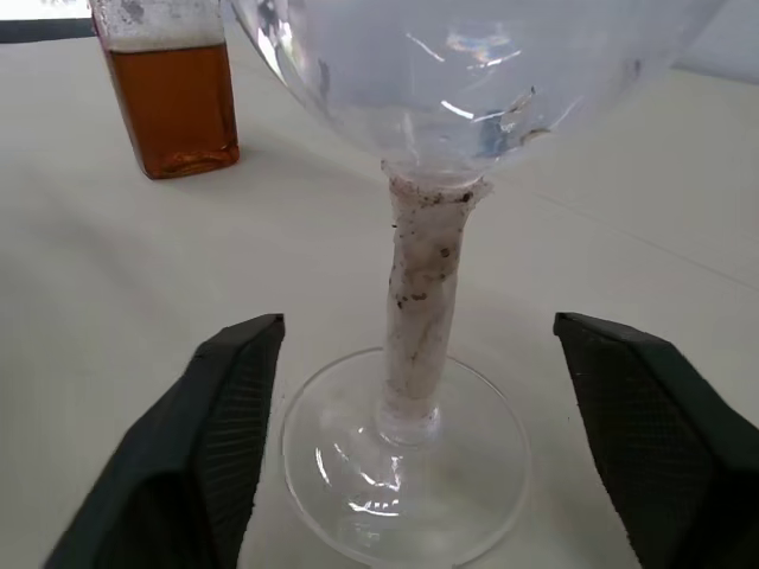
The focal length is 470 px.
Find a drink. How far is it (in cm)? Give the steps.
Pixel: (172, 91)
Opposite edges: (166, 50), (180, 176)
Span in pixels = √((180 - 166)² + (176 - 50)²) = 127 px
Physical span ≈ 6.6 cm
Depth = focal length · physical span / span in pixels = 470 · 6.6 / 127 = 24.4 cm
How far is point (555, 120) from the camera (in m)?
0.081
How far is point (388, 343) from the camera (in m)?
0.106
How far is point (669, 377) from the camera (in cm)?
6.7
